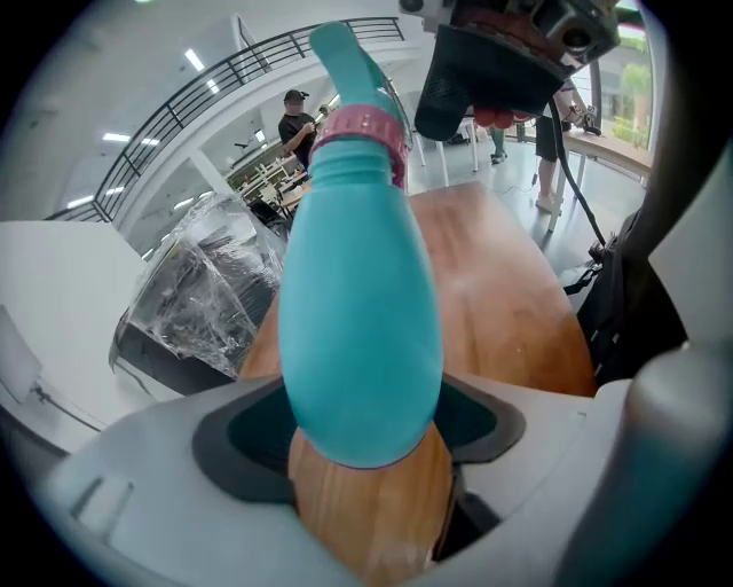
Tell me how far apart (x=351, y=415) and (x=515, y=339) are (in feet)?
0.739

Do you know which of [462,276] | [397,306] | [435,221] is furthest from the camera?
[435,221]

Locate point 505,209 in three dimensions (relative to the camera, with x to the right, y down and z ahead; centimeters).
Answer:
(31.2, -17.7, 30.4)

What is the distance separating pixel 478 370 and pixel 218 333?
651 millimetres

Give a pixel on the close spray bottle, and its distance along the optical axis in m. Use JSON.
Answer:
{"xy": [360, 308], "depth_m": 0.049}

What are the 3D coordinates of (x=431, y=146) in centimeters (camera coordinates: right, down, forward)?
(143.1, -311.9, 302.1)

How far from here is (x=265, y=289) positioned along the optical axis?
0.548 metres

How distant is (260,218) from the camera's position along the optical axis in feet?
4.099

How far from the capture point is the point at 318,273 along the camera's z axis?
0.050 m

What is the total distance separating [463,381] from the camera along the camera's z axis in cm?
6.0

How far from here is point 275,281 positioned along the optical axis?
0.580 meters

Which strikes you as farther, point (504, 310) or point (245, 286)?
point (245, 286)

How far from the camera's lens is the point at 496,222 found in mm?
292

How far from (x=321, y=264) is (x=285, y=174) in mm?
3951

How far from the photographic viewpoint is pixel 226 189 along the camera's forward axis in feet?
7.868

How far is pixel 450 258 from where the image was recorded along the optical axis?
0.286 metres

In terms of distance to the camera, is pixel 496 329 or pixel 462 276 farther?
pixel 462 276

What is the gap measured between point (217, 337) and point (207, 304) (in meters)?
0.148
